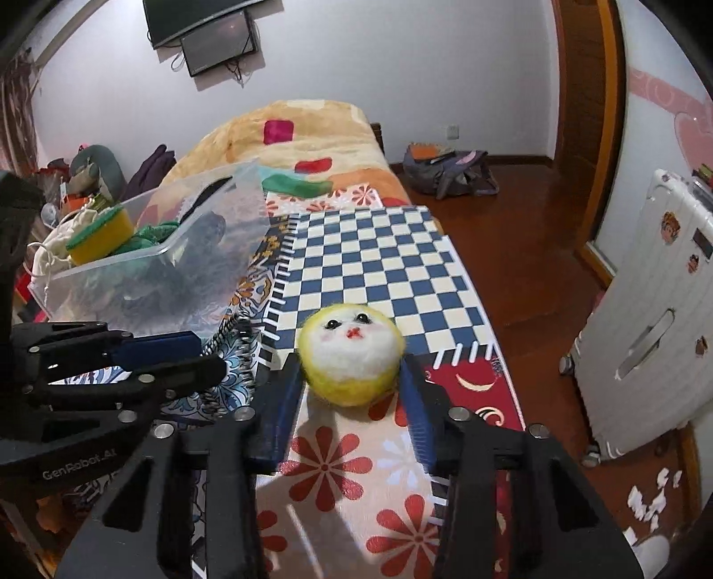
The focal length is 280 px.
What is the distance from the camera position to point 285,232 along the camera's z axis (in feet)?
0.83

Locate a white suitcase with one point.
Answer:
(645, 321)

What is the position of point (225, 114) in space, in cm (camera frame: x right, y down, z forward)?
(-69.8, -103.1, 120.2)

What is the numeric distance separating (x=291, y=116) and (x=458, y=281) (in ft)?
2.41

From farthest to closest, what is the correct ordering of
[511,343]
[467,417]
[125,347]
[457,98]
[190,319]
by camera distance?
1. [457,98]
2. [511,343]
3. [190,319]
4. [125,347]
5. [467,417]

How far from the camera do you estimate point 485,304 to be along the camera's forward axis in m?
0.82

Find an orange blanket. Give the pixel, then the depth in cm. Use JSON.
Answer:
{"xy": [290, 133], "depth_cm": 65.6}

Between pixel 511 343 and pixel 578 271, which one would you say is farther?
pixel 578 271

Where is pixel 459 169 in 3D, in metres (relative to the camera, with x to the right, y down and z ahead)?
(0.541, -0.614, 1.169)

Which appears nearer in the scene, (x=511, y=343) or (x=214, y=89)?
(x=511, y=343)

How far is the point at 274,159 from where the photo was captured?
574 millimetres

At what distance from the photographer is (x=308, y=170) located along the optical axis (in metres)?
0.53

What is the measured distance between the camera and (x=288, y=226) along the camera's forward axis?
0.26 metres

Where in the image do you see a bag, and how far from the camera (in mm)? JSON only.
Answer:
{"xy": [450, 174], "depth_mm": 1193}

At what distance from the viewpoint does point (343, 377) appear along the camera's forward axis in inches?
3.96

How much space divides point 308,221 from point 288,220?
0.02 m

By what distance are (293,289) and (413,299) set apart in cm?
8.3

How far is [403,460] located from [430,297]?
3.99 inches

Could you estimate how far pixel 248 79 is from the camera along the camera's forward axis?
107.6 centimetres

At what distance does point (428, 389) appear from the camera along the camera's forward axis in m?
0.09
